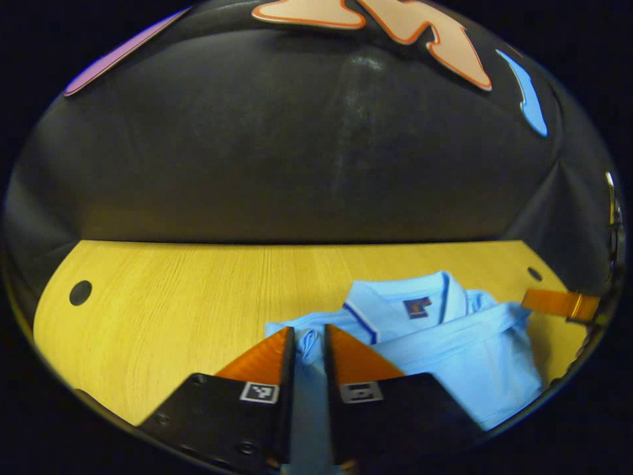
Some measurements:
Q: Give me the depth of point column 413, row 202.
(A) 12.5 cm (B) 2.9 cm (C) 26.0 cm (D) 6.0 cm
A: C
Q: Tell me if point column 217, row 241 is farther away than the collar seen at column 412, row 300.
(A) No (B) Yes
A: B
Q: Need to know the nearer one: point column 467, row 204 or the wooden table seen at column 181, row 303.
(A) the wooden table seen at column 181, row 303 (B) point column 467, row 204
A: A
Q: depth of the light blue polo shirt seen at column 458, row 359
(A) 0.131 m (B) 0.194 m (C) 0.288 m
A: A
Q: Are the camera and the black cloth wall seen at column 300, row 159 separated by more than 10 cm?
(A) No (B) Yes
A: B
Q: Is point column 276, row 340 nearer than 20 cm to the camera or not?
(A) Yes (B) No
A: A
